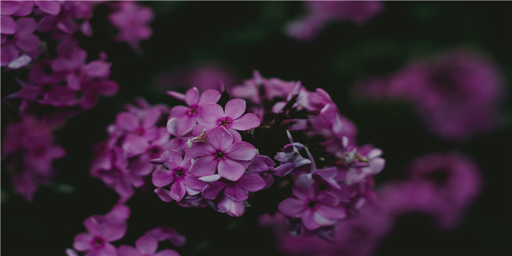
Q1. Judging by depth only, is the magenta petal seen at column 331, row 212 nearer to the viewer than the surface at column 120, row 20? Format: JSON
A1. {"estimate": true}

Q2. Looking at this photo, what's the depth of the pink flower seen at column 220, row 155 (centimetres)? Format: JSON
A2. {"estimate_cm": 21.1}

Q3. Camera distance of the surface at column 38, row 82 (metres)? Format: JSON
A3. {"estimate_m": 0.247}

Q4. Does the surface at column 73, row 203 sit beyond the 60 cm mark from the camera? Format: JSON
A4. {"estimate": false}

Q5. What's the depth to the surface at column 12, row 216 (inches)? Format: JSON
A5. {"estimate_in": 11.3}

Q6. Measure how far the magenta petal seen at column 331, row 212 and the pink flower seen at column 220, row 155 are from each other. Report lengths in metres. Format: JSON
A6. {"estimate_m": 0.050}

